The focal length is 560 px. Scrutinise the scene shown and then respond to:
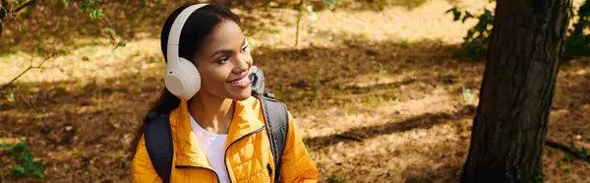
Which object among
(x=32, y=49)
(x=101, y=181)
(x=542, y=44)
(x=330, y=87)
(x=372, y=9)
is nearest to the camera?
(x=542, y=44)

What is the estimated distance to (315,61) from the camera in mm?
7828

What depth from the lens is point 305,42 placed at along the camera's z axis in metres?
8.50

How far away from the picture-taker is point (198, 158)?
231 centimetres

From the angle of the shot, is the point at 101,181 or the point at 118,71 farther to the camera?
the point at 118,71

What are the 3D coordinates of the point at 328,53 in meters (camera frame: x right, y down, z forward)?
(0.49, -0.54, 8.09)

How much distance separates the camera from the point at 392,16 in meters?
9.63

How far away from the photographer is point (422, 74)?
23.8 ft

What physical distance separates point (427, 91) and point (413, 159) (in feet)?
5.81

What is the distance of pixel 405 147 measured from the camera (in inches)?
210

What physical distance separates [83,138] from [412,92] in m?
3.68

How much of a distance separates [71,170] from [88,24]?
4.53 m

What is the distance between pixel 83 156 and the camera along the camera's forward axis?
211 inches

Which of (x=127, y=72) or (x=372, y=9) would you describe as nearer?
(x=127, y=72)

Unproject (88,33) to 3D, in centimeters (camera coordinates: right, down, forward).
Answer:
(-321, -90, 876)

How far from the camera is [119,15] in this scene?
30.8 feet

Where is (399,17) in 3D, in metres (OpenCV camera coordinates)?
(1.79, -1.27, 9.61)

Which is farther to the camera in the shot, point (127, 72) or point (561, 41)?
point (127, 72)

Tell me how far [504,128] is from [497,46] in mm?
602

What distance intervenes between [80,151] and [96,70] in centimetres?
231

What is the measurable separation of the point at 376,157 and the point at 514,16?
76.4 inches

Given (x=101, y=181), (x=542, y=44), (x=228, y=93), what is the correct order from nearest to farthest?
(x=228, y=93), (x=542, y=44), (x=101, y=181)

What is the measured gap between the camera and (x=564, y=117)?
226 inches
